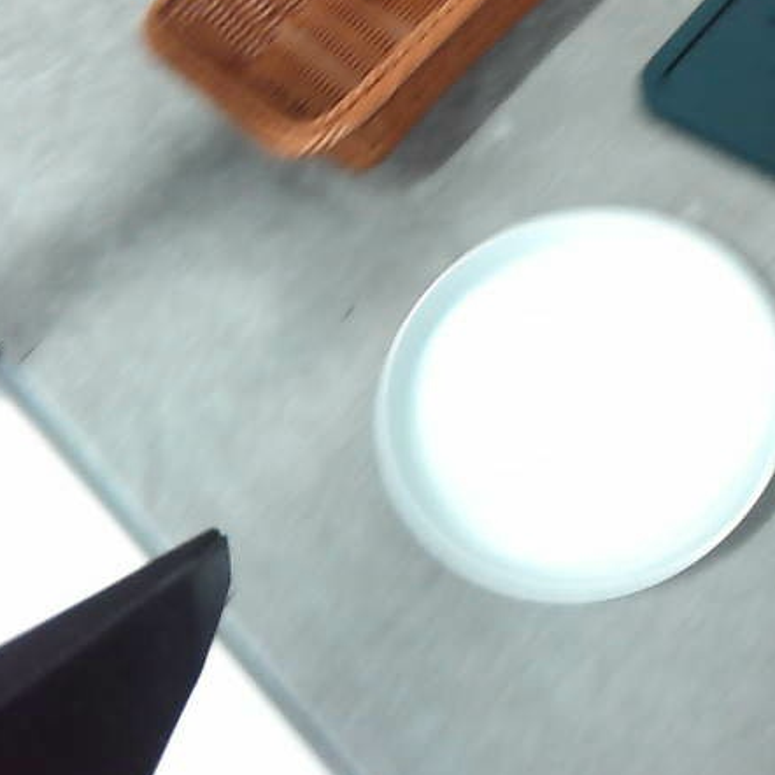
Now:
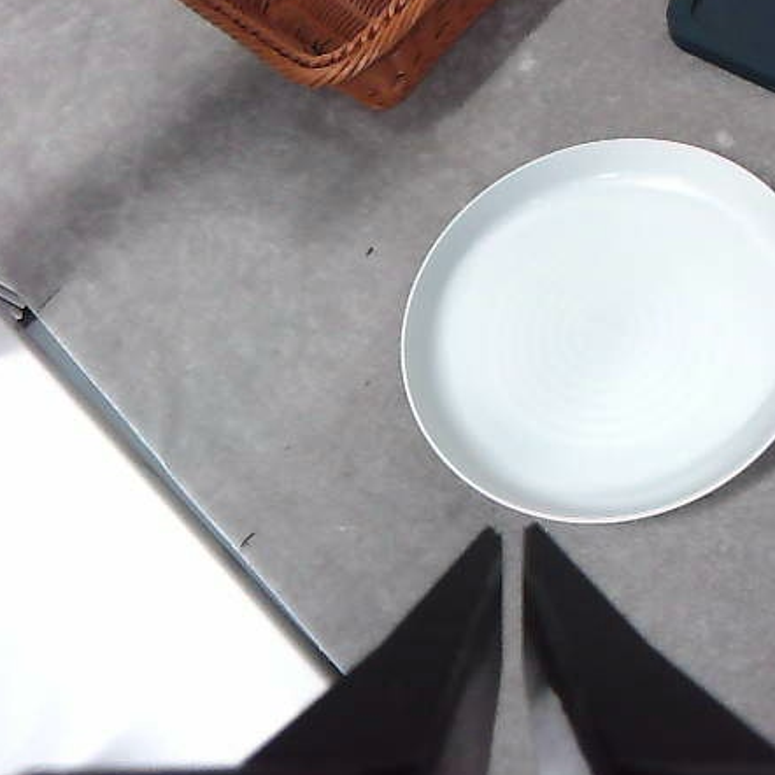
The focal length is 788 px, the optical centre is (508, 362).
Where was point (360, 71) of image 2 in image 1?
[336, 141]
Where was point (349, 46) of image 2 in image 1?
[327, 116]
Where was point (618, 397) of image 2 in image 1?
[591, 468]
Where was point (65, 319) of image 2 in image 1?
[45, 376]
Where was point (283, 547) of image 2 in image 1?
[260, 615]
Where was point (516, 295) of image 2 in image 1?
[493, 362]
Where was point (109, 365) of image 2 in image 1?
[88, 424]
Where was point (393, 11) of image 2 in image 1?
[372, 80]
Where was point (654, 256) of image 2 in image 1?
[628, 327]
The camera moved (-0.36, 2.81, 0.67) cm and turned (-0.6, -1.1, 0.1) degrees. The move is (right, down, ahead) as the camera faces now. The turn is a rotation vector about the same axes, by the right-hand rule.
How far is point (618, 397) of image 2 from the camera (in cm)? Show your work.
Match in image 1: (591, 468)
Lens distortion: small
Corrected for the turn = (591, 468) rotated by (0.6, 1.1, -0.1) degrees = (606, 460)
Parallax in y = 460 − 397 = 63 px
Pixels from centre = 460 − 362 = 98 px
Depth = (focal length × move down − pixels from centre × move ahead) ÷ parallax = (788 × 2.81 − 98 × 0.67) ÷ 63 = (2214.28 − 65.66) ÷ 63 = 2148.62 ÷ 63 = 34.1 cm
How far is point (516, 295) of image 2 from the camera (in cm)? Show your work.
Match in image 1: (493, 362)
Lens distortion: small
Corrected for the turn = (493, 362) rotated by (0.6, 1.1, -0.1) degrees = (508, 354)
Parallax in y = 354 − 295 = 59 px
Pixels from centre = 354 − 362 = -8 px
Depth = (focal length × move down − pixels from centre × move ahead) ÷ parallax = (788 × 2.81 − (-8) × 0.67) ÷ 59 = (2214.28 − (-5.36)) ÷ 59 = 2219.64 ÷ 59 = 37.6 cm
